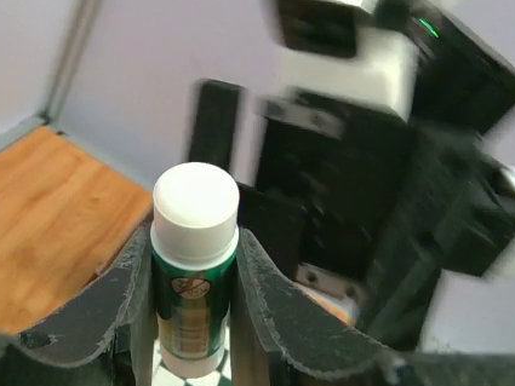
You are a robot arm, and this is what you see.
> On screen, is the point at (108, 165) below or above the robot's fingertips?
above
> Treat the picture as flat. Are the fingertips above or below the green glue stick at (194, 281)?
above
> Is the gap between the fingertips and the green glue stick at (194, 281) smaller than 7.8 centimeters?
yes
